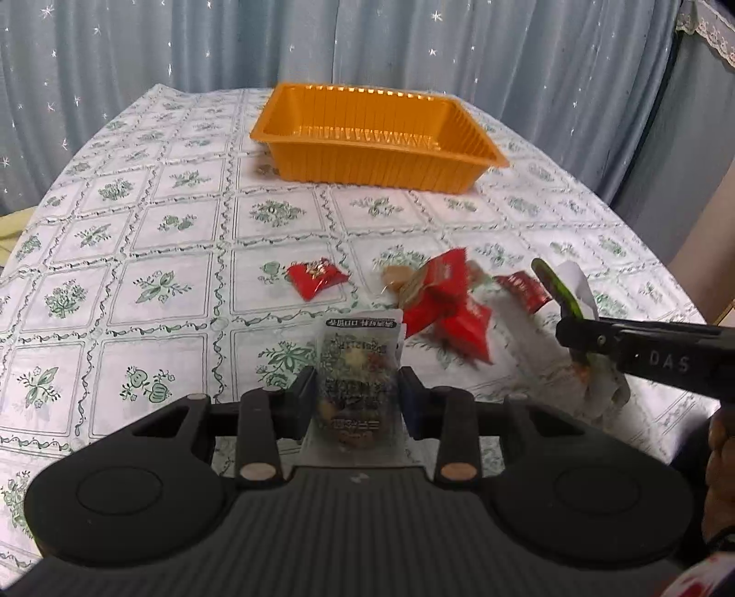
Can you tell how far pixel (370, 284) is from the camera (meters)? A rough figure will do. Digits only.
0.27
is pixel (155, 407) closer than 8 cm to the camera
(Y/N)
N
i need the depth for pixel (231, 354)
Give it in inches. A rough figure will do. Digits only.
8
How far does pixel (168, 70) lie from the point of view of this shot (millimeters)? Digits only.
582
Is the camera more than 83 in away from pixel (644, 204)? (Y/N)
N
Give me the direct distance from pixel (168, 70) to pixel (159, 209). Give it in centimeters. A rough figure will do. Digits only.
56
